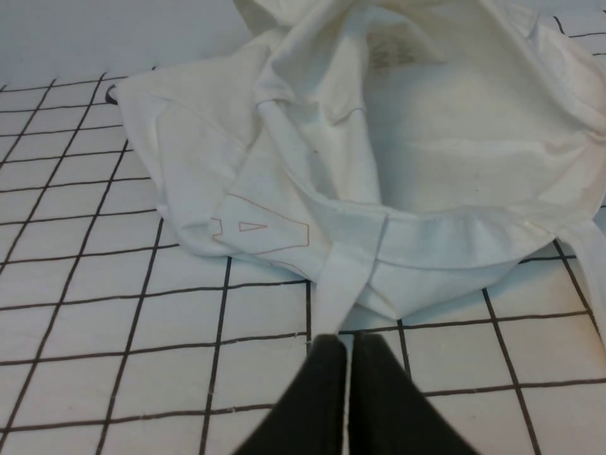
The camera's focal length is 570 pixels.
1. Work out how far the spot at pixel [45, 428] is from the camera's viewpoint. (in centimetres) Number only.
29.2
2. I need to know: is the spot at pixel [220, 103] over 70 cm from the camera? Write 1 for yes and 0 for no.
0
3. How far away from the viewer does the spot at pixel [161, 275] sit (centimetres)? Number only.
36.4
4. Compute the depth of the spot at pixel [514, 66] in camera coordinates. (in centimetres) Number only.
37.2
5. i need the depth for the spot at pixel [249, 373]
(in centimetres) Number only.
29.9
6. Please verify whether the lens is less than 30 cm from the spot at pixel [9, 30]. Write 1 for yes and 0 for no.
0
